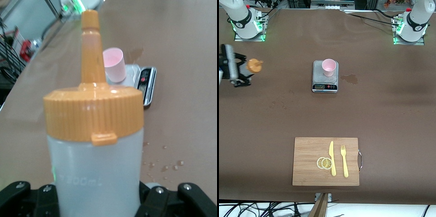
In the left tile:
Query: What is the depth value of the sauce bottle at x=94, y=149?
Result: Roughly 7.8 cm.
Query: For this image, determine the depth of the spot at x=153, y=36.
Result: Its depth is about 67.2 cm.
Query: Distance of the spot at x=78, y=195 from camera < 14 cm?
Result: yes
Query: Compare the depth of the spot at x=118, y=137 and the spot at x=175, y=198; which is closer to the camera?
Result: The nearer one is the spot at x=118, y=137.
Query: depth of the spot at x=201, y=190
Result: Estimated at 9.6 cm.
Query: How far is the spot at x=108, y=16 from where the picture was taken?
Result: About 84.0 cm.
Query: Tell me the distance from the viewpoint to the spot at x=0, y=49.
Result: Roughly 134.9 cm.
